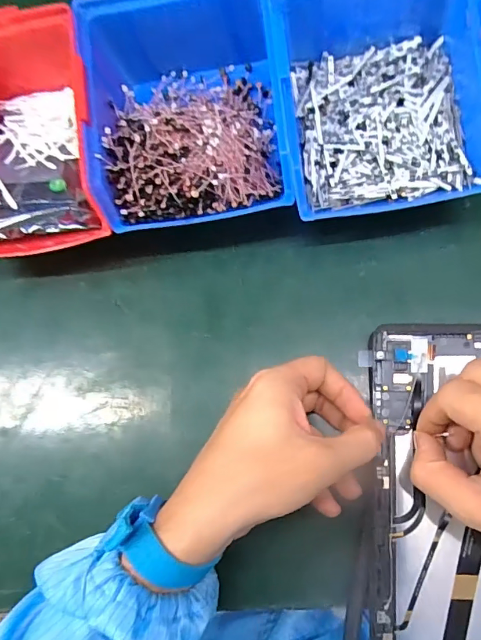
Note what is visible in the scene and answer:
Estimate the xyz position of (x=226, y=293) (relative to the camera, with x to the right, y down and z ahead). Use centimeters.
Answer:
(-0.8, -1.5, 35.2)

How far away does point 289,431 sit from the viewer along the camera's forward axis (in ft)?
0.790

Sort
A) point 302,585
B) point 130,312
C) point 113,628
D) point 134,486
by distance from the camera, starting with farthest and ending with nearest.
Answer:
point 130,312
point 134,486
point 302,585
point 113,628

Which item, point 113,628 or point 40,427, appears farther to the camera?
point 40,427

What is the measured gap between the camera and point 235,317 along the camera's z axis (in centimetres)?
34.7

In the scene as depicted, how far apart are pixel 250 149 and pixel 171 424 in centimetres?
19.8

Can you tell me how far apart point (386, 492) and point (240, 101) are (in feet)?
0.965

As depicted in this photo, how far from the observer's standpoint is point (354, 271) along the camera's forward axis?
335 millimetres

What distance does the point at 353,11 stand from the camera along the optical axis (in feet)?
1.158

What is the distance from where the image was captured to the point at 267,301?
344mm

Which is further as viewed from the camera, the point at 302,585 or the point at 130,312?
the point at 130,312

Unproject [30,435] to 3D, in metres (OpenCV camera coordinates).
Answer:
(-0.151, 0.088, 0.350)

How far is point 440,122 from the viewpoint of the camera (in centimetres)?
32.1

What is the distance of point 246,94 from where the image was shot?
0.375 metres

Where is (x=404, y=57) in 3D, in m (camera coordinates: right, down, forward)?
(0.116, -0.175, 0.348)

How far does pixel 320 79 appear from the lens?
1.166 ft

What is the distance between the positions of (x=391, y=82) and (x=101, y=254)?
0.234 meters

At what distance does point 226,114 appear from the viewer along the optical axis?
1.169 feet

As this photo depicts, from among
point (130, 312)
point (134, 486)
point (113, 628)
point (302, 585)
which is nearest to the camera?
point (113, 628)

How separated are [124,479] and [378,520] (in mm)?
181

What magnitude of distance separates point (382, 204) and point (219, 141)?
0.116 metres

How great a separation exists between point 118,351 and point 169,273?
6.9 centimetres
